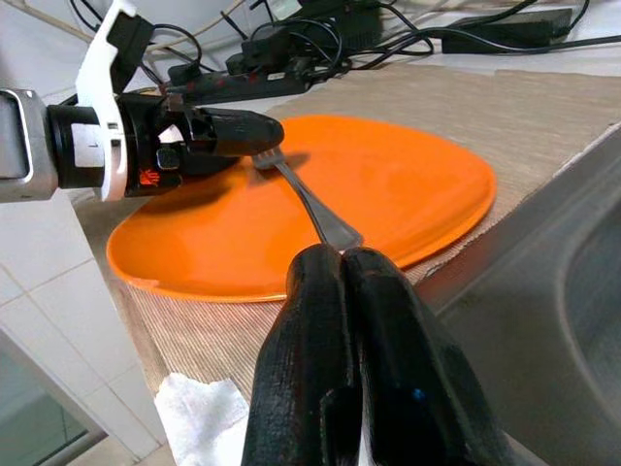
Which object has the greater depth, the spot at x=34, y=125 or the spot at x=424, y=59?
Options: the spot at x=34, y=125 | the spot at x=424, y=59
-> the spot at x=424, y=59
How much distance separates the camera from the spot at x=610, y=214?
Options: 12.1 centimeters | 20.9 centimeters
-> 20.9 centimeters
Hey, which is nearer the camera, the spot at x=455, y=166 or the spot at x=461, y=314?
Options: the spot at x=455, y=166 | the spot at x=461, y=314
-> the spot at x=461, y=314
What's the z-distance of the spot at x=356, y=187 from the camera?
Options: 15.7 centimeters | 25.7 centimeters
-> 25.7 centimeters
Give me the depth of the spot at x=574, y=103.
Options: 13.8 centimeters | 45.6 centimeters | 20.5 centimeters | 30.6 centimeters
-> 30.6 centimeters
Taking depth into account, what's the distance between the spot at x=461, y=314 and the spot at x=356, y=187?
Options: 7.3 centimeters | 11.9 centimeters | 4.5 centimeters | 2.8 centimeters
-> 11.9 centimeters
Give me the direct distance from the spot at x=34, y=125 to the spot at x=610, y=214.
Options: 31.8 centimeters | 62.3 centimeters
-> 31.8 centimeters
